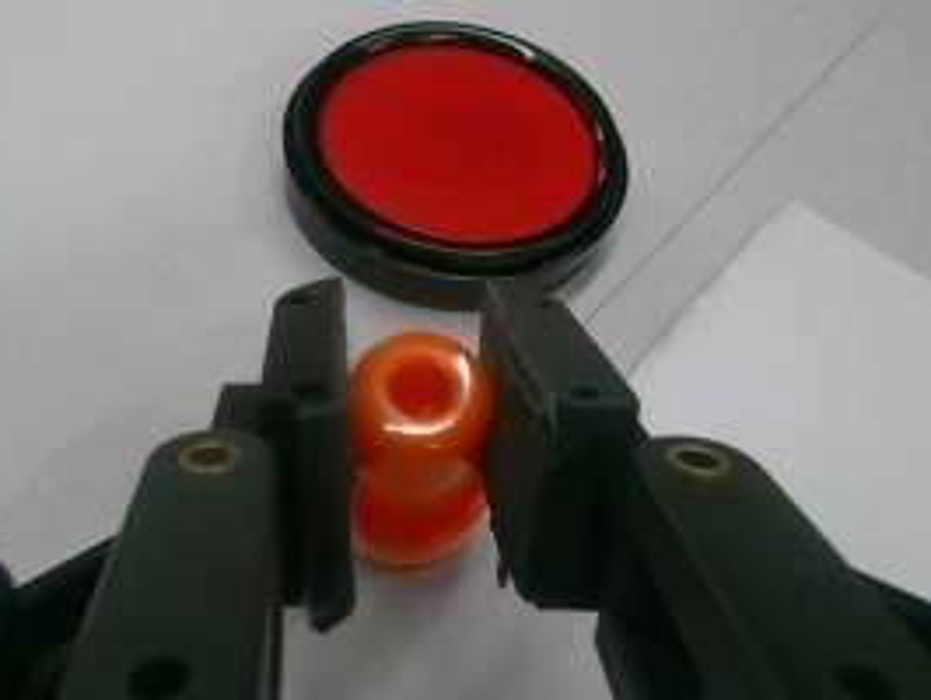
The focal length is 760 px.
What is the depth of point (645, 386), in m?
0.141
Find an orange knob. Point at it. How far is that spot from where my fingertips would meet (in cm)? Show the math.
Where the fingertips would meet: pixel (394, 387), depth ≈ 10.8 cm
Orange knob: pixel (418, 379), depth ≈ 10.0 cm
Ahead = object depth - fingertip depth = 10.0 - 10.8 = -0.8 cm
Right of the fingertips ≈ 0.3 cm
Down from the fingertips ≈ -0.1 cm
Distance = √(ahead² + right² + down²) = √((-0.8)² + 0.3² + (-0.1)²) = 0.9 cm
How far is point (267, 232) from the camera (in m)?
0.150
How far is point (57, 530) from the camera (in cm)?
11.8
